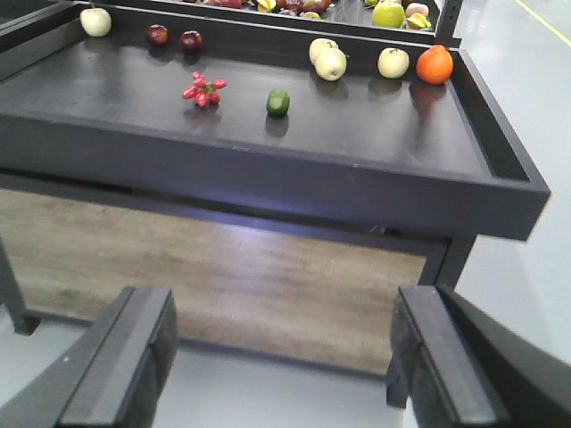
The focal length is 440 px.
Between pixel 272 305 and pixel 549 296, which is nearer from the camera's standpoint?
pixel 272 305

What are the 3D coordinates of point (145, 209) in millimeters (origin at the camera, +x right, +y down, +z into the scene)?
(-287, 20, 906)

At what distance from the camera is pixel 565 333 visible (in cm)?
142.1

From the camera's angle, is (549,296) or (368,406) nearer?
(368,406)

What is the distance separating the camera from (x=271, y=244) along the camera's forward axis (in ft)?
2.992

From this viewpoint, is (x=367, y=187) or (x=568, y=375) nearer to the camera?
(x=568, y=375)

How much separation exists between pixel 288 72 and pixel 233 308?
2.099ft

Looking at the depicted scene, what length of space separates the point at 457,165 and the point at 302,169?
33.7 cm

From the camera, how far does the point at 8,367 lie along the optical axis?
3.846ft

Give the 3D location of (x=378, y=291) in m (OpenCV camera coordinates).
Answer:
(0.200, 0.197, 0.943)

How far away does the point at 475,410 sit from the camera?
0.083 m

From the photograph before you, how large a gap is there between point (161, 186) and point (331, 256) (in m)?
0.367

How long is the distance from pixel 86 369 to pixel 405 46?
131.4 cm

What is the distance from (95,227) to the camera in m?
0.958

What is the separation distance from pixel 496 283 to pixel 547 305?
16.8 centimetres

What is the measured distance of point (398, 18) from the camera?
1.486 metres

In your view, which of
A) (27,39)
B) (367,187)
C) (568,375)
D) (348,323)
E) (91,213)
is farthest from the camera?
(27,39)

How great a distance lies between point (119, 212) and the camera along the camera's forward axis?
3.029 ft

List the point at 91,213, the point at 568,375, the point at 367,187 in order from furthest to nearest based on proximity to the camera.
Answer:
the point at 91,213 → the point at 367,187 → the point at 568,375

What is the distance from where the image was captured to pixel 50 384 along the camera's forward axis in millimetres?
84

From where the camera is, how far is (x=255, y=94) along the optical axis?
1.066m

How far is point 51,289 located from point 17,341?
274 mm

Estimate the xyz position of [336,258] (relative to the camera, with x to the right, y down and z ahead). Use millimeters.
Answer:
(106, 121, 906)
